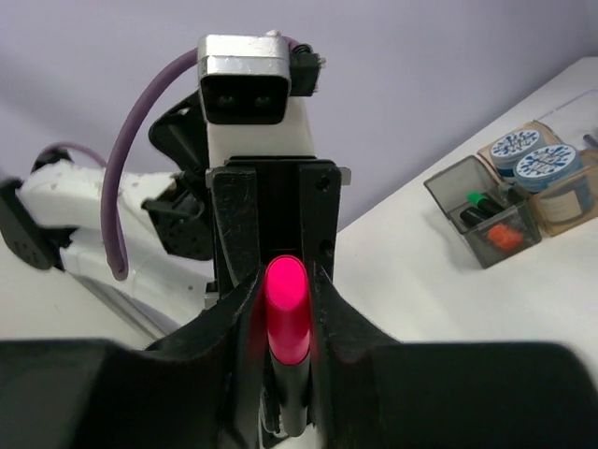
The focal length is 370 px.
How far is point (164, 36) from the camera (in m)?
0.57
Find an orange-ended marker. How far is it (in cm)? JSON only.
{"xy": [505, 236], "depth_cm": 41.7}
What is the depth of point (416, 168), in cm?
73.4
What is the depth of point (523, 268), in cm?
40.8
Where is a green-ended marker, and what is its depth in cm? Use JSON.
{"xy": [478, 199], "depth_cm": 50.8}
